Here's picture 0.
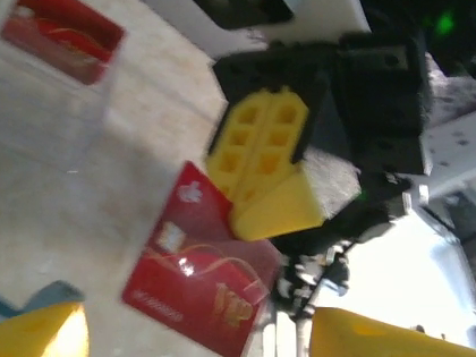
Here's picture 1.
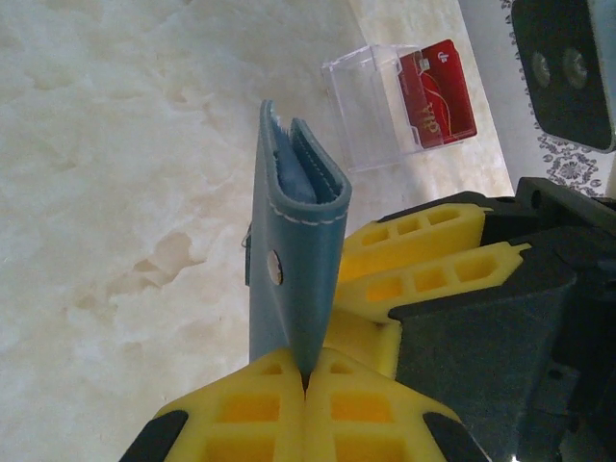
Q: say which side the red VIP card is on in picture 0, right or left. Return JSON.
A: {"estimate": "left"}
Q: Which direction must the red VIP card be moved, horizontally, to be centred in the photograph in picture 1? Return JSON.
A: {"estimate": "left"}
